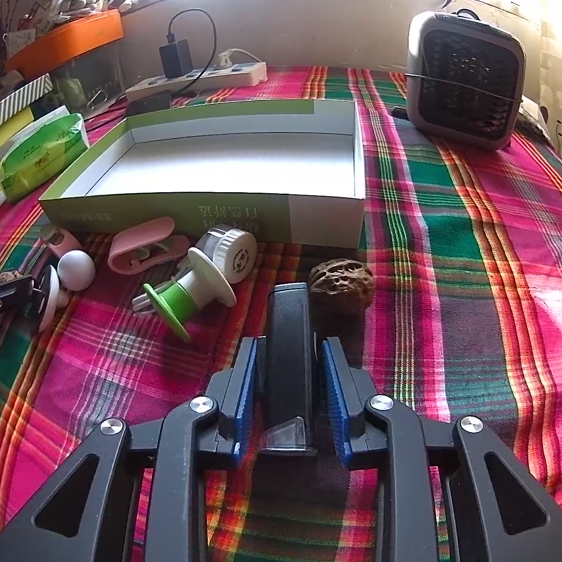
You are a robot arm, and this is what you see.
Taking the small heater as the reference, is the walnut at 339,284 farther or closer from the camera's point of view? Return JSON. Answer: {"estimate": "closer"}
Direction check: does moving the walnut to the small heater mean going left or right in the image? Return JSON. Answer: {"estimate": "right"}
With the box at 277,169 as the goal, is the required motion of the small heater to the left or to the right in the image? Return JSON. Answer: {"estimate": "left"}
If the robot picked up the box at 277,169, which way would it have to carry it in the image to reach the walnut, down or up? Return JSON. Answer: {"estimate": "down"}
